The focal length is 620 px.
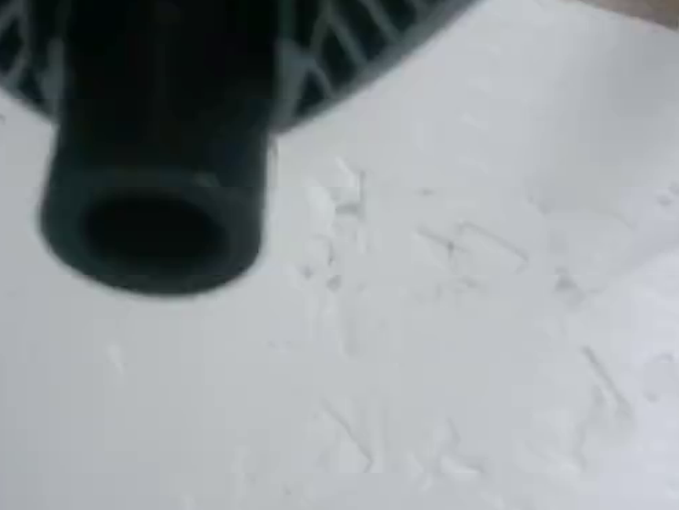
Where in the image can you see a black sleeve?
(164, 123)

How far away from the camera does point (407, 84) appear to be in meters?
0.204

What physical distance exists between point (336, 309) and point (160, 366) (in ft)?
0.224

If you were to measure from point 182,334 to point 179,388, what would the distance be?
0.069ft

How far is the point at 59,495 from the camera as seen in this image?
9.51 inches

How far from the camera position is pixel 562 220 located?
216mm

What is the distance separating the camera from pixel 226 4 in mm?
74

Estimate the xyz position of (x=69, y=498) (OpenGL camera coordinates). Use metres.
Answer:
(-0.104, -0.094, -0.242)

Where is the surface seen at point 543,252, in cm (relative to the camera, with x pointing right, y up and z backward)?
(7.1, 0.1, -21.9)

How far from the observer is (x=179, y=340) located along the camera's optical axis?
226 mm

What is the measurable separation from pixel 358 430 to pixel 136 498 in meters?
0.090

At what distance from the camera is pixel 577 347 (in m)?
0.228

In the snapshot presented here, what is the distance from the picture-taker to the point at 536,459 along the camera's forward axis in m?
0.239

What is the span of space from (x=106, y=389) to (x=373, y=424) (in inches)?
3.93

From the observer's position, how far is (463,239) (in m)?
0.218
